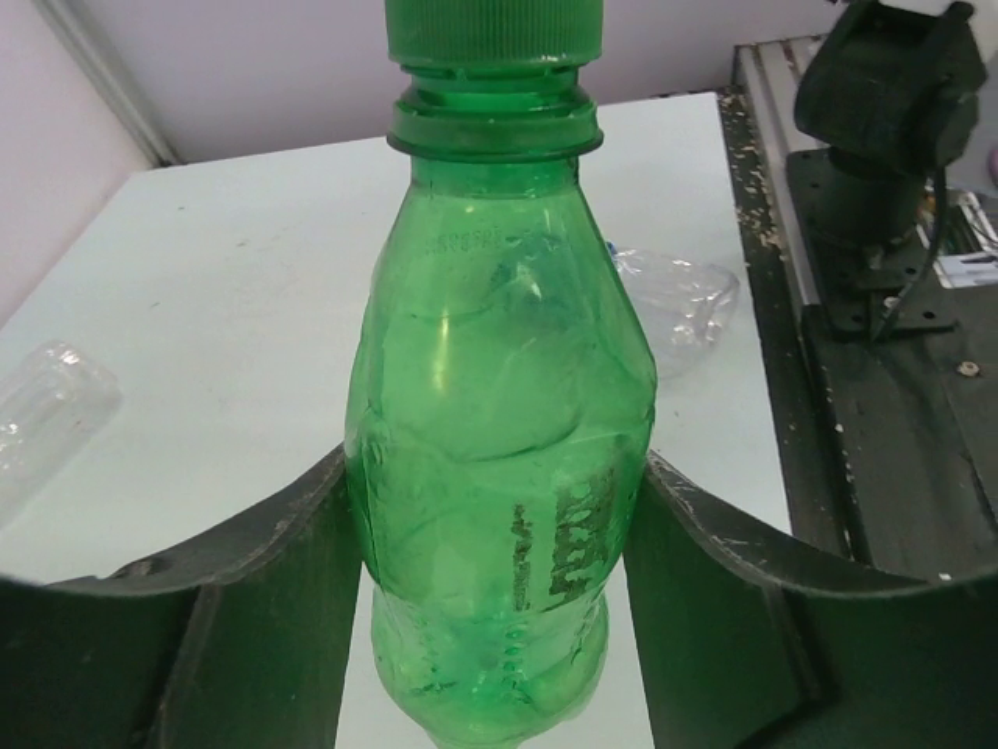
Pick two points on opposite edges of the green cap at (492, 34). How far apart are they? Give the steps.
Actual span ~ 3.0 cm
Edge pixels: (389, 34), (601, 34)
Span in pixels = 601 - 389 = 212 px
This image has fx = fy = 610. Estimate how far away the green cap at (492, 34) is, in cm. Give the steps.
Depth = focal length * actual span / span in pixels = 610 * 3.0 / 212 = 8.6 cm
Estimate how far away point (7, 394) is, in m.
0.45
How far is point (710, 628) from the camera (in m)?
0.08
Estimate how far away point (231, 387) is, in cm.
48.0
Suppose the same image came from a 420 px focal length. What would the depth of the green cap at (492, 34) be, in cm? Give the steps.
Depth = focal length * actual span / span in pixels = 420 * 3.0 / 212 = 5.9 cm
